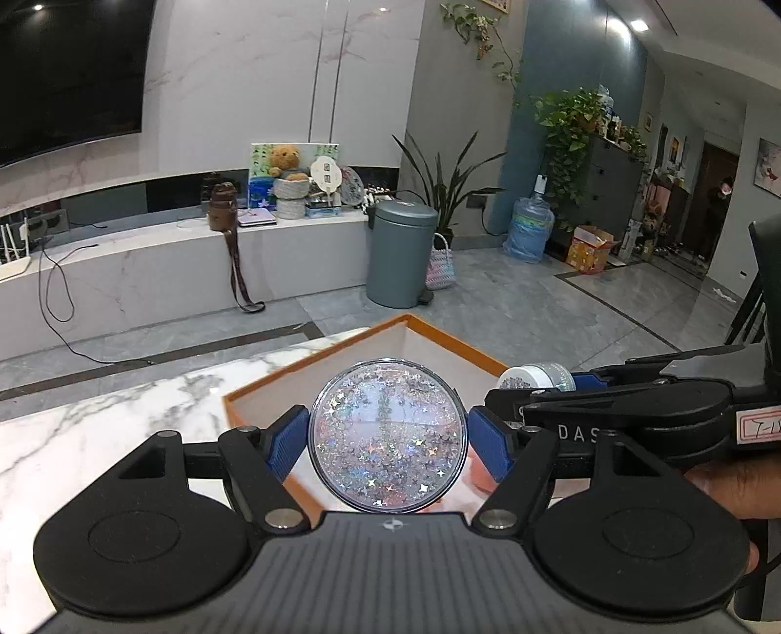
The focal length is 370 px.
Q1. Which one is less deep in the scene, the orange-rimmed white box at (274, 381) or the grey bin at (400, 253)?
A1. the orange-rimmed white box

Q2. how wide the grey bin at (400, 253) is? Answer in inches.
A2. 9.4 in

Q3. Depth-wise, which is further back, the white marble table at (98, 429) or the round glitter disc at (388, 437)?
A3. the white marble table

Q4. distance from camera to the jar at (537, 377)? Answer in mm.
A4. 180 mm

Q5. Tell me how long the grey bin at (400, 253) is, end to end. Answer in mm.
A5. 419 mm

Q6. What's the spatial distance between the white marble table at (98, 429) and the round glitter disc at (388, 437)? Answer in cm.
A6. 37.2 cm

